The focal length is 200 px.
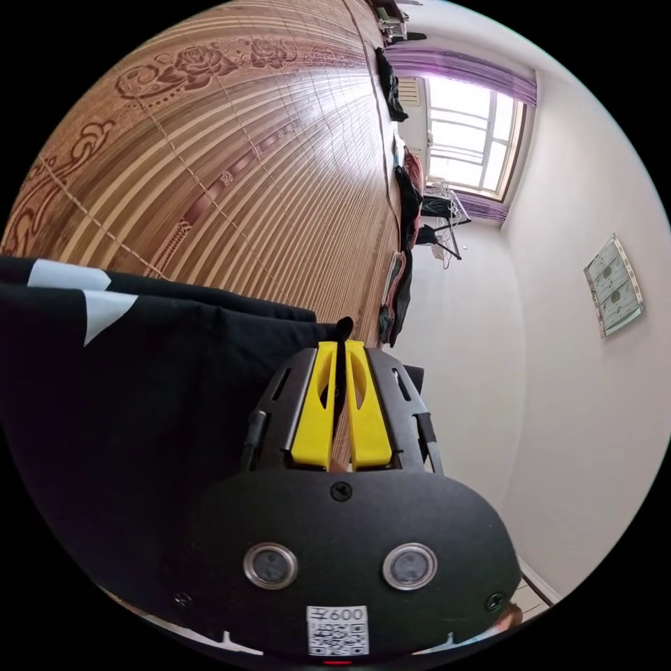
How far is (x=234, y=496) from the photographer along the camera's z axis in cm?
4.2

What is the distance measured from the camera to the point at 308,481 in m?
0.048

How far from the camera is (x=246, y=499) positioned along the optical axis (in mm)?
42

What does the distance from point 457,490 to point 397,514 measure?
0.021 m

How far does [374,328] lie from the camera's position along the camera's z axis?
81.8cm

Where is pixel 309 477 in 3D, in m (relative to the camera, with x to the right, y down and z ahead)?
(-0.009, 0.040, 0.049)

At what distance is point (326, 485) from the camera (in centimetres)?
4.7

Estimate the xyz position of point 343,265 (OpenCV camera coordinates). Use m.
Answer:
(0.008, -0.154, 0.381)

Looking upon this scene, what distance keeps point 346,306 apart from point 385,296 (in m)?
0.529

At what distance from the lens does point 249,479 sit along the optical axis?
47 mm

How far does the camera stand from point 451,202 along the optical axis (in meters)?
2.458

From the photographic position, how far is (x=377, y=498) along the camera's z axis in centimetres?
4.4

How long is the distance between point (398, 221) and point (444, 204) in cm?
258.3

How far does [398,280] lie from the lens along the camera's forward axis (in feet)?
3.252

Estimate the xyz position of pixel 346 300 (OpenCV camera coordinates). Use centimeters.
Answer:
(1.5, -9.5, 43.7)

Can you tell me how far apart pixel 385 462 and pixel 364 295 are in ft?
1.829

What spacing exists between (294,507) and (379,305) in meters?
0.836

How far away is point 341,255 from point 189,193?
1.001 feet
